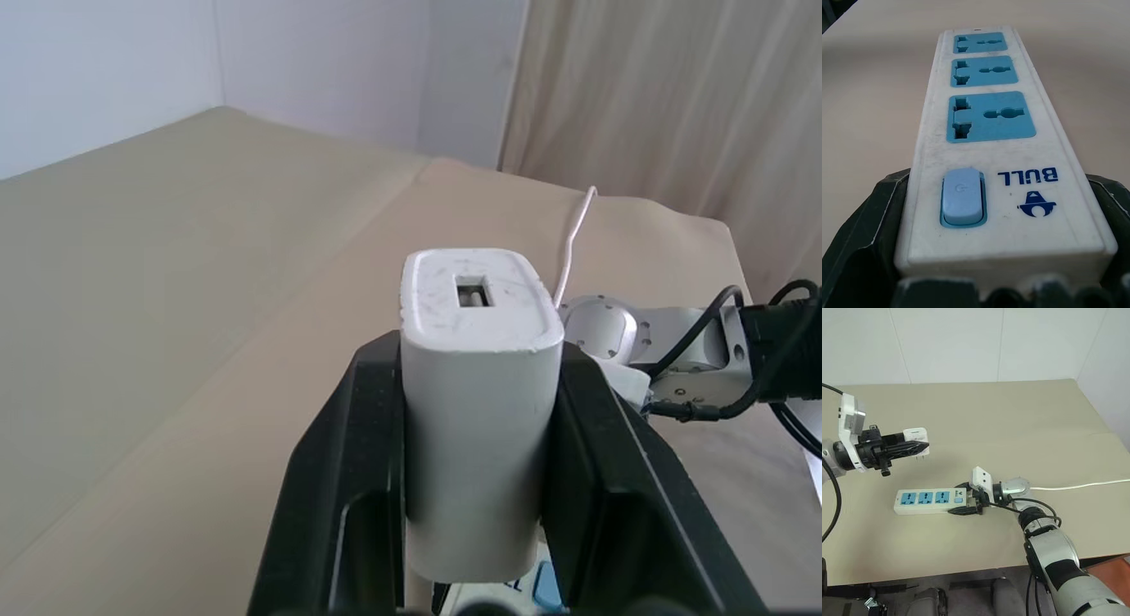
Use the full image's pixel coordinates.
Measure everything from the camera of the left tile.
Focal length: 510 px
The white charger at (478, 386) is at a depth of 6.6 cm.
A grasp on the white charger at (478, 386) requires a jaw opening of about 2.0 cm.
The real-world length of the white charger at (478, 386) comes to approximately 5.5 cm.
